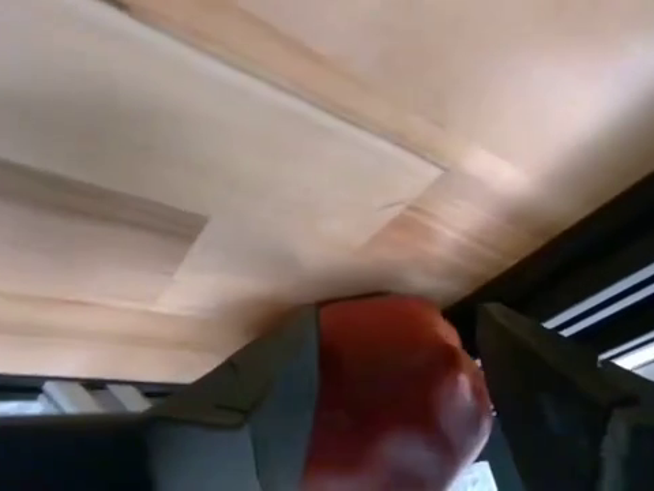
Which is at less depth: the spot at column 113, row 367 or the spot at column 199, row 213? The spot at column 199, row 213
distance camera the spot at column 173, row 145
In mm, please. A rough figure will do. 79 mm
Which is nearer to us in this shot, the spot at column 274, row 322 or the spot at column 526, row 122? The spot at column 526, row 122
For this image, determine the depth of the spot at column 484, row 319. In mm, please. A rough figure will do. 100 mm
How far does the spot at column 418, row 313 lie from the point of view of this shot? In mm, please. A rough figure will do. 117 mm
